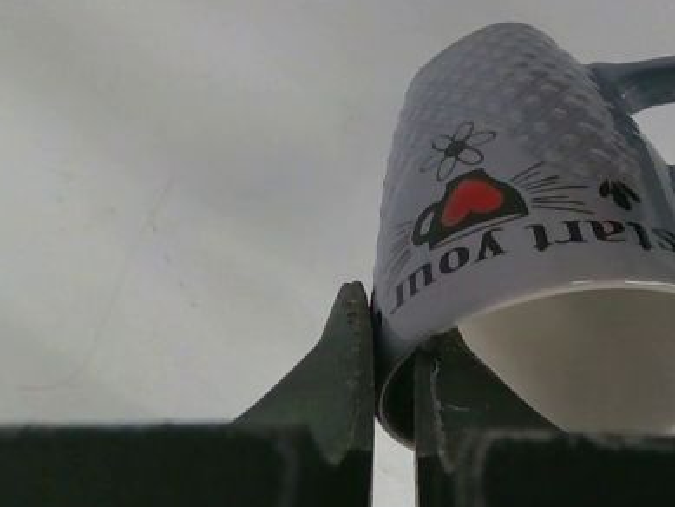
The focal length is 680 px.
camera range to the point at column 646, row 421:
12.8 centimeters.
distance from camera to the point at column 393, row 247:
11.3 centimeters.
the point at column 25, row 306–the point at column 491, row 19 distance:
30.1 centimeters.
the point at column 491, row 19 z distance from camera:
29.6 centimeters.
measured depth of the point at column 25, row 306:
40.3 centimeters.
